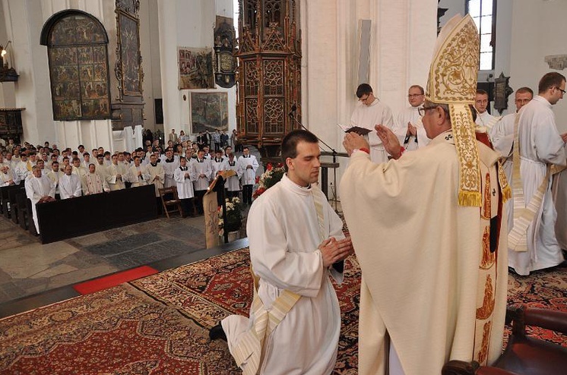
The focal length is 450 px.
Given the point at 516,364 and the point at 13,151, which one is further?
the point at 13,151

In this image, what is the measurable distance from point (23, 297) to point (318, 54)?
700cm

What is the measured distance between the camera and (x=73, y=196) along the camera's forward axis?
9.76 metres

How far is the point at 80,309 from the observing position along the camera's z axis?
4833 mm

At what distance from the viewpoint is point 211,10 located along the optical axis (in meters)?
23.5

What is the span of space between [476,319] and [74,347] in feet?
11.3

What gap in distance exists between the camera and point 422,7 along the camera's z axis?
906 cm

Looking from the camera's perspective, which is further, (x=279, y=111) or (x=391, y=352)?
(x=279, y=111)

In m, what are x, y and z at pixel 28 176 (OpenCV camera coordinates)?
(-5.60, -0.24, 9.92)

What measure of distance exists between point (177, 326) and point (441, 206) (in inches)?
125

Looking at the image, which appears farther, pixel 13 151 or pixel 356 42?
pixel 13 151

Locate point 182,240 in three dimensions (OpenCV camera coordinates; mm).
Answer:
(-2051, 1068, 9134)

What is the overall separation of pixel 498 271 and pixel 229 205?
6165mm

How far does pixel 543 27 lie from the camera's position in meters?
11.0

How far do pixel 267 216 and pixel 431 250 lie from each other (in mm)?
1126

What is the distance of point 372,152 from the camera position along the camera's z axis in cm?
807

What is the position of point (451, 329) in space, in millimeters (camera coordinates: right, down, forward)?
(814, 686, 2186)

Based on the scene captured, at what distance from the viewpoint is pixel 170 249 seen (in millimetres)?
8485

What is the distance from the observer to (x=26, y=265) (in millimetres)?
7767

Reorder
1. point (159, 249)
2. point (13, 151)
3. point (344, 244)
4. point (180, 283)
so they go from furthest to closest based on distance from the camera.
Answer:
point (13, 151)
point (159, 249)
point (180, 283)
point (344, 244)

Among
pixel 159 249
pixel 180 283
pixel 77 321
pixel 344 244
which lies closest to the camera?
pixel 344 244

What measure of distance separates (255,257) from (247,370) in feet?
2.77

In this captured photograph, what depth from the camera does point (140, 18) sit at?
2645 cm
